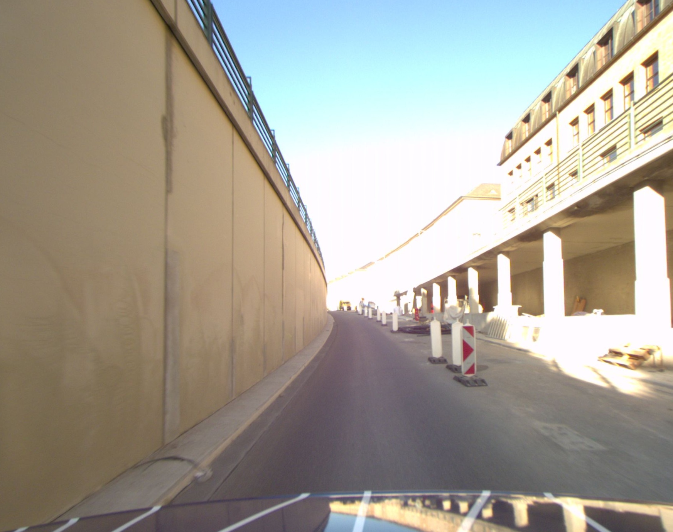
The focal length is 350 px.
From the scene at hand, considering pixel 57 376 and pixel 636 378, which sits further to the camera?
pixel 636 378

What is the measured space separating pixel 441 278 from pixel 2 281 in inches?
1011

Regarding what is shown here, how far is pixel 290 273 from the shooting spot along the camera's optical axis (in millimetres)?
11166

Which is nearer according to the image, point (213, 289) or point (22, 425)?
point (22, 425)

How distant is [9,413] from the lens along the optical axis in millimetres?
2332

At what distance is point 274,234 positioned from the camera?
9228mm

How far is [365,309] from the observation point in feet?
163

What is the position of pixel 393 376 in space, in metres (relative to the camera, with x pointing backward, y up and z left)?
(-8.57, -2.82, -1.47)

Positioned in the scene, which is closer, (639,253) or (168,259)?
(168,259)

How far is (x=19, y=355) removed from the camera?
7.97ft

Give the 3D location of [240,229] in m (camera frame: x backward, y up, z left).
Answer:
(-6.73, 0.60, 1.70)

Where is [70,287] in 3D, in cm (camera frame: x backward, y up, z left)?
(-289, -19, 201)

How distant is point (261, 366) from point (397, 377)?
326 centimetres

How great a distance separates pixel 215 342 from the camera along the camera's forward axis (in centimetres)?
532

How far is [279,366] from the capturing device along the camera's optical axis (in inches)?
364

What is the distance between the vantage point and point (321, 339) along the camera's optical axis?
1791 cm

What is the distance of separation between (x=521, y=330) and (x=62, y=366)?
14.6 meters

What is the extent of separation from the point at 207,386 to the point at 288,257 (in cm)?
632

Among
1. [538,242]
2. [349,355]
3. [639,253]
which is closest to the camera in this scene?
[639,253]

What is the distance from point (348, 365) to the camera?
34.4 feet

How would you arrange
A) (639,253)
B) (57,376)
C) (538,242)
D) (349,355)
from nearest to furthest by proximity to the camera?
(57,376) < (639,253) < (349,355) < (538,242)

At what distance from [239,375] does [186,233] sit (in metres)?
2.83

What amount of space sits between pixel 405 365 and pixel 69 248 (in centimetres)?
875
